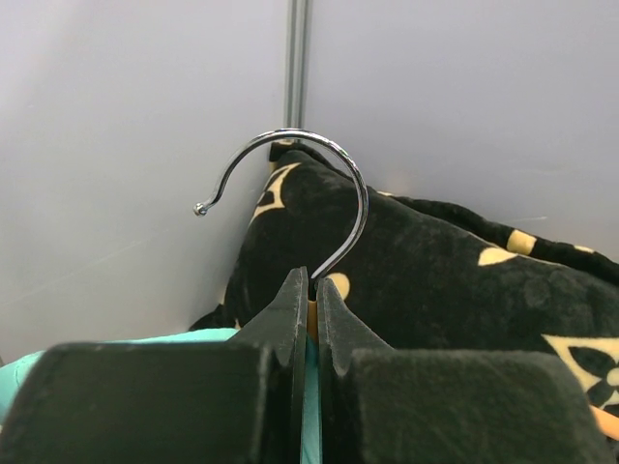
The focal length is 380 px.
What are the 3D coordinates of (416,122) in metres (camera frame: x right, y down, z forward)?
(0.166, -0.187, 0.620)

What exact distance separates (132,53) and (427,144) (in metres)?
0.449

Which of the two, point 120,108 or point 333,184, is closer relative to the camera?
point 120,108

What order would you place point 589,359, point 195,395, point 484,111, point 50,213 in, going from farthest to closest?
point 484,111
point 50,213
point 589,359
point 195,395

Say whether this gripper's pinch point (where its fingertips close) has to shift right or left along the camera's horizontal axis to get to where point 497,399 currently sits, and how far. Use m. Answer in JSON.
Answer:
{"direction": "right", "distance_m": 0.016}

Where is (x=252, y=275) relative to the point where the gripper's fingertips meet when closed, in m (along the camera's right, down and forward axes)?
(-0.102, 0.048, 0.472)

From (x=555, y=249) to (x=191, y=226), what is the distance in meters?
0.559

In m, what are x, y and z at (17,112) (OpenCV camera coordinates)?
(-0.314, -0.130, 0.394)

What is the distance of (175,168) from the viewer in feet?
1.911

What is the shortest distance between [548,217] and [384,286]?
0.282 m

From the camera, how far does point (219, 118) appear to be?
24.11 inches

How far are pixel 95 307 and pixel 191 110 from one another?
13.01 inches

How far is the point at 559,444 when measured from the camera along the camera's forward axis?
0.029 metres

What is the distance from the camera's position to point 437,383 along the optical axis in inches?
1.27

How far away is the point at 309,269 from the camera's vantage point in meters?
0.549

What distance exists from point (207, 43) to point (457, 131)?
1.309 feet

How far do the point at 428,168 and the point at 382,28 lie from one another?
0.235m

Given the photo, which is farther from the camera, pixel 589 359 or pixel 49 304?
pixel 49 304

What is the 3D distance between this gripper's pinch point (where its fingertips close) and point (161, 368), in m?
0.118

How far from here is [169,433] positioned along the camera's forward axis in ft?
0.097

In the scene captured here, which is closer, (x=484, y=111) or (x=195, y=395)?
(x=195, y=395)

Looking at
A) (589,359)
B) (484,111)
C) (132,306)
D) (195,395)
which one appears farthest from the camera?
(132,306)

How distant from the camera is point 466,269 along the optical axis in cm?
47.6

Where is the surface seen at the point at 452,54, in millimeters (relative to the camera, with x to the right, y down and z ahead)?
(200, -265, 549)

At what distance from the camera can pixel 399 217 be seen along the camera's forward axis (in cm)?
55.2

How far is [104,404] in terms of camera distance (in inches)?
1.21

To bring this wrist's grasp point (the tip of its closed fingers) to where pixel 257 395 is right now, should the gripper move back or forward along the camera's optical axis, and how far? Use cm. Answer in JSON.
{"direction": "back", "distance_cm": 11.5}
